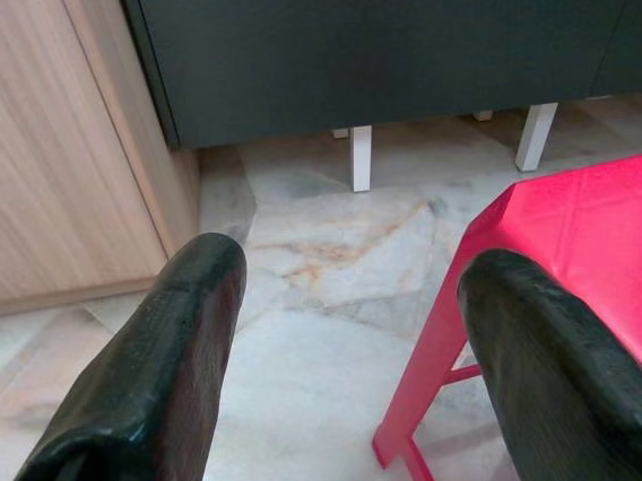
* **point <268, 182> or point <523, 370> in front:** point <523, 370>
* **depth of point <305, 236>:** 0.951 m
* **farther target (point <573, 350>, point <262, 353>):** point <262, 353>
* **point <145, 364> camera depth:** 0.060 m
* **Distance (point <145, 364>, point <305, 236>):** 0.892 m
* **point <536, 152> distance to camera:** 1.053 m
